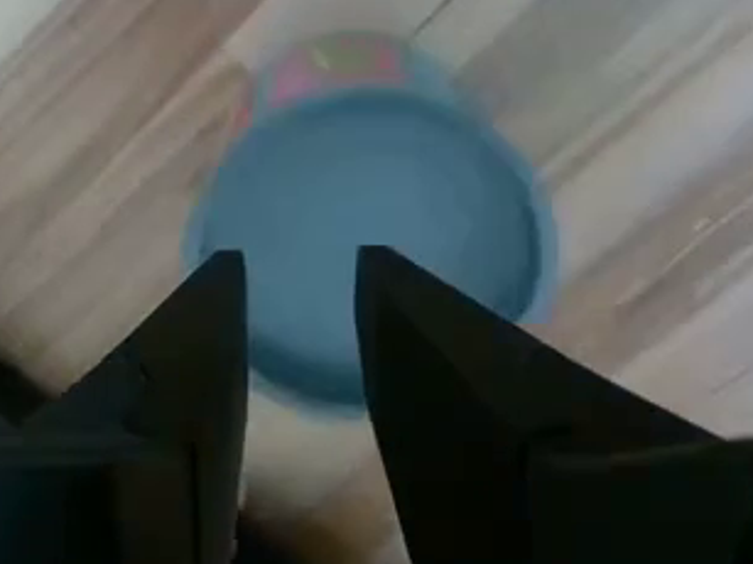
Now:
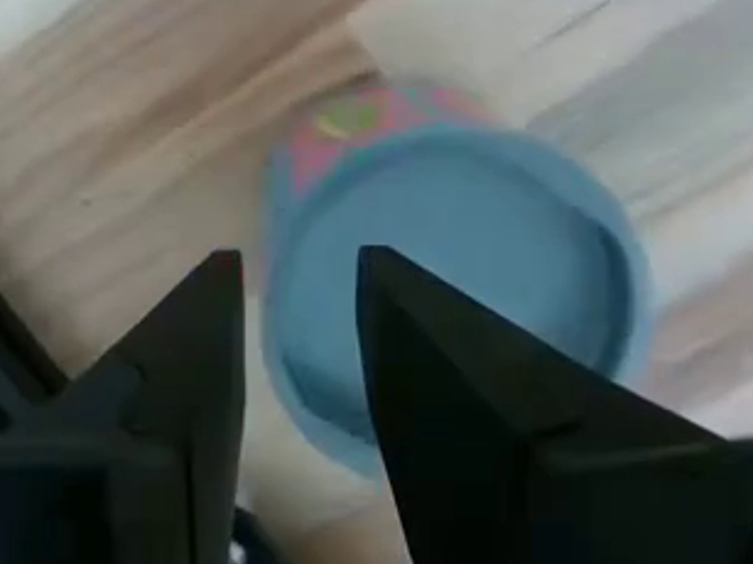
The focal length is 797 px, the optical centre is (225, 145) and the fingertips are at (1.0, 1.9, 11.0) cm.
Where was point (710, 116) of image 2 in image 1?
[608, 58]
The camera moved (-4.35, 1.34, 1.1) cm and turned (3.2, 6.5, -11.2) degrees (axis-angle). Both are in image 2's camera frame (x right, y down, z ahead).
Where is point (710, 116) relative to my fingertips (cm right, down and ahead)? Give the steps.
Same point in image 1: (608, 58)
Lens distortion: small
With the camera's turn undone = (608, 58) rotated by (-3.2, -6.5, 11.2) degrees = (507, 169)
Shift in x = 507 - 710 = -203 px
Pixels from centre = 507 - 225 = 282 px
Depth = (focal length × move right - pixels from centre × move ahead) / shift = (797 × (-4.35) - 282 × 1.1) / (-203) = (-3466.95 - 310.2) / (-203) = -3777.15 / (-203) = 18.6 cm
Right of the camera = (x - centre x) × depth / focal length = (710 - 225) × 18.6 / 797 = 11.3 cm
Down from the camera = (y - centre y) × depth / focal length = (116 - 145) × 18.6 / 797 = -0.7 cm
Offset = (right, down, depth) - fingertips = (11.3, -0.7, 18.6) - (1.0, 1.9, 11.0) = (10.3, -2.6, 7.6) cm
If I closed now, would that point be between the fingertips? no
